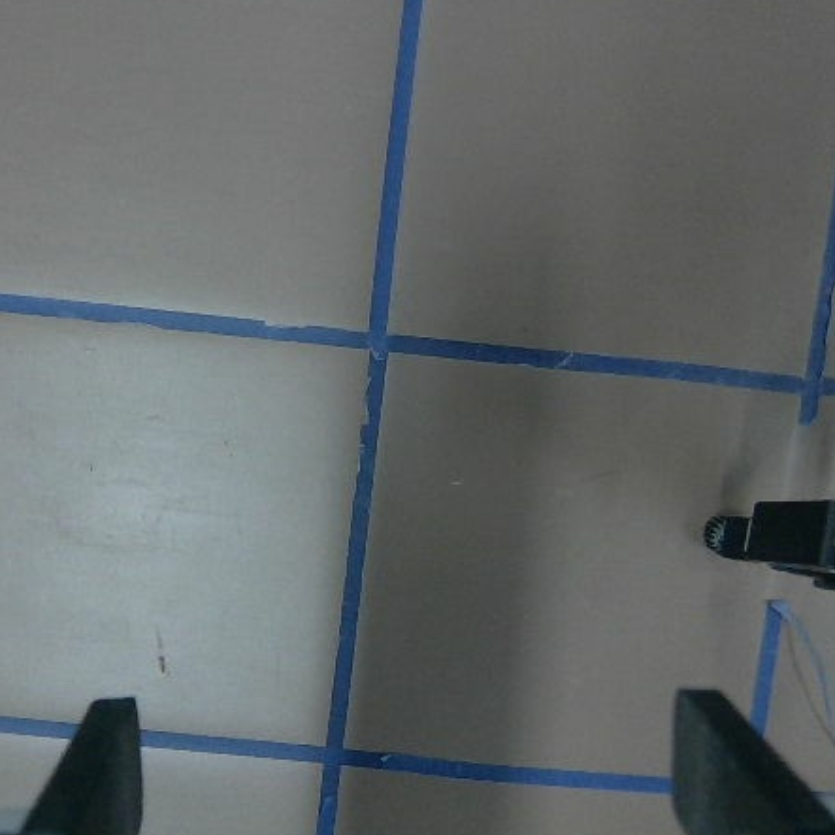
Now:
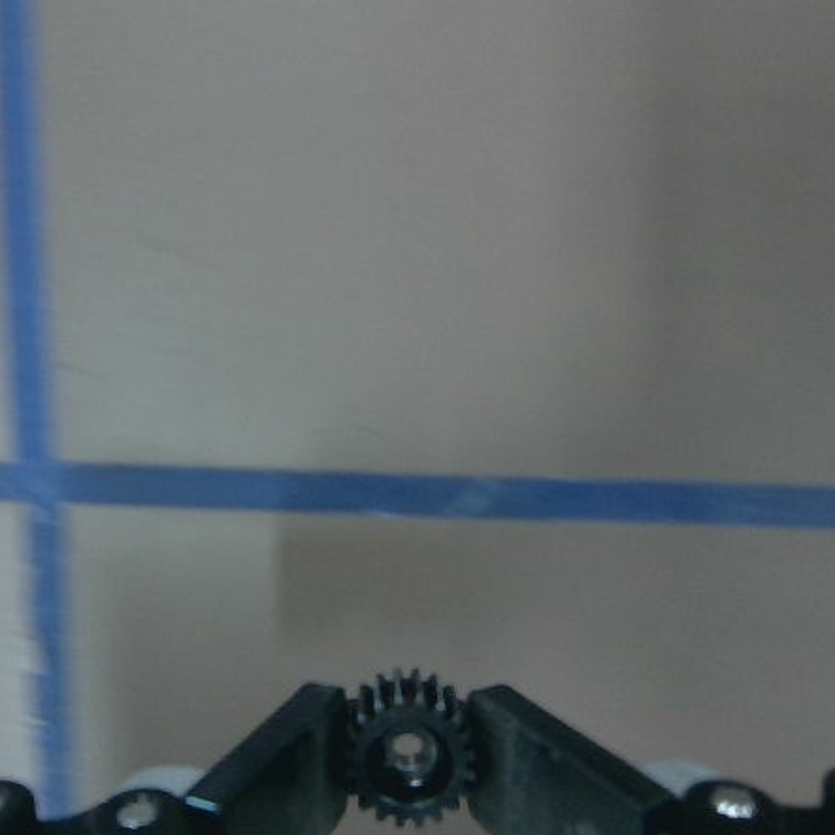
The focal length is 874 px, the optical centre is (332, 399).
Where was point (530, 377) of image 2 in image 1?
[593, 312]
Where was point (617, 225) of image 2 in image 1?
[635, 250]
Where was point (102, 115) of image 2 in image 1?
[421, 185]
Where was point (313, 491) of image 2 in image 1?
[496, 354]
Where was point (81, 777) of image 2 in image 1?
[380, 477]
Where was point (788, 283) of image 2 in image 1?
[703, 280]
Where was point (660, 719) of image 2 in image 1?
[636, 464]
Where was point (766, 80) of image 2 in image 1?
[700, 195]
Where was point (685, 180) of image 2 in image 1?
[664, 233]
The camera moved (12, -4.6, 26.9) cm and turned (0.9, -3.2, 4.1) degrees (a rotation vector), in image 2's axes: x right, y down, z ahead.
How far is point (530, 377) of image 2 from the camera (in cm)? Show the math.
Same point in image 1: (593, 312)
Lens distortion: small
With the camera's turn undone = (593, 312) rotated by (-0.9, 3.2, -4.1) degrees = (640, 304)
Disparity in x = 640 - 530 = 110 px
Pixels from centre = 640 - 332 = 308 px
Depth = (focal length · move right - pixels from centre · move ahead) / disparity = (874 · 12 - 308 · 26.9) / 110 = (10488 - 8285.2) / 110 = 2202.8 / 110 = 20.0 cm
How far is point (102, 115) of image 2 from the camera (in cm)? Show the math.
Same point in image 1: (421, 185)
Lens distortion: small
With the camera's turn undone = (421, 185) rotated by (-0.9, 3.2, -4.1) degrees = (455, 191)
Disparity in x = 455 - 102 = 353 px
Pixels from centre = 455 - 332 = 123 px
Depth = (focal length · move right - pixels from centre · move ahead) / disparity = (874 · 12 - 123 · 26.9) / 353 = (10488 - 3308.7) / 353 = 7179.3 / 353 = 20.3 cm
